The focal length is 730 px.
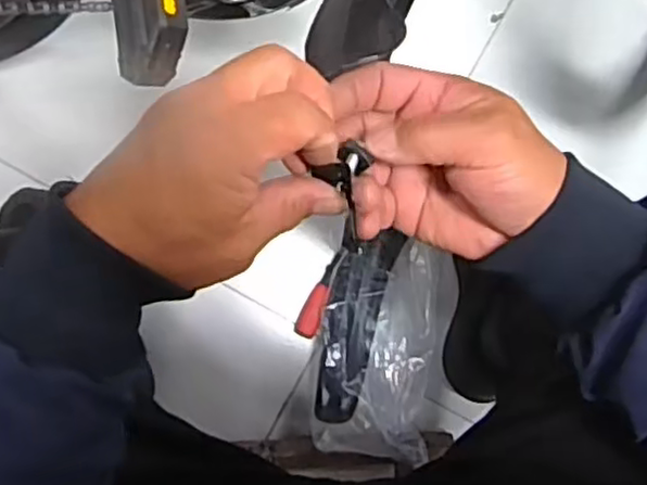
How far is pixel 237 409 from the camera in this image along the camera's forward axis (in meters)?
0.874

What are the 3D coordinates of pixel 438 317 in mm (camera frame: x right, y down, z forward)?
(138, 90, 881)

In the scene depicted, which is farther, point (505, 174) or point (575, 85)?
point (575, 85)

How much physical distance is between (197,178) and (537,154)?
0.165 m

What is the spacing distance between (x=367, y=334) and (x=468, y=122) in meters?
0.548

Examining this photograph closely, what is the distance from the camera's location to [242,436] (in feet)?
2.847

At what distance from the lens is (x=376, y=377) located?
85.1cm

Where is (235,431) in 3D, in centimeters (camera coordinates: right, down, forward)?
(-10.4, 22.2, 86.9)

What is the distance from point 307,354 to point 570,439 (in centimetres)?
44.3

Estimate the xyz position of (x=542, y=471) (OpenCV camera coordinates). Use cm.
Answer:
(14.6, 15.3, 48.6)

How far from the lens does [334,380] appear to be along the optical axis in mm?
843

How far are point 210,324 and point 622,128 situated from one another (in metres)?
0.574

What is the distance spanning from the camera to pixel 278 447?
2.850 feet

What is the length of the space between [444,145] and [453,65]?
586 mm

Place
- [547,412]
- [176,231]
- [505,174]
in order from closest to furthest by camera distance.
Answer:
[176,231] < [505,174] < [547,412]

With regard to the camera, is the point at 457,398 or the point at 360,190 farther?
the point at 457,398

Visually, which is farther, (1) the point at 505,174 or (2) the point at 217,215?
(1) the point at 505,174

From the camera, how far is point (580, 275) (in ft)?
1.183

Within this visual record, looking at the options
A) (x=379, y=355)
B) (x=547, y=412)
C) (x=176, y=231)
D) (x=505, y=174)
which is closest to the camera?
(x=176, y=231)

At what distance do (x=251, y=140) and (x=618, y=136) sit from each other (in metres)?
0.752

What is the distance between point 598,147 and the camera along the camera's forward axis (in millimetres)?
931

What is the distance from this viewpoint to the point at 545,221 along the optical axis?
1.188ft

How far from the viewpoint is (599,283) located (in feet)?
1.168
